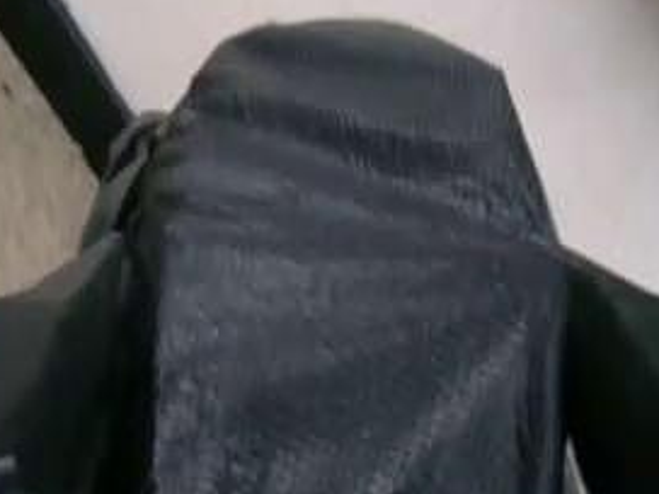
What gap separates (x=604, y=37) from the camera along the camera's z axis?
1.679 feet

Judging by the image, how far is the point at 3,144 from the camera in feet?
1.733

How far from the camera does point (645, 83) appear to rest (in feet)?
1.695

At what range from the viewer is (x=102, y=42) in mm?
566

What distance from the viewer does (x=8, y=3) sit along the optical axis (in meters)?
0.556

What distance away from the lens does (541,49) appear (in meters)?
0.520

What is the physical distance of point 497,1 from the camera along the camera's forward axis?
0.514 meters

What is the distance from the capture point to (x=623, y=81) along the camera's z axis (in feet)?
1.699
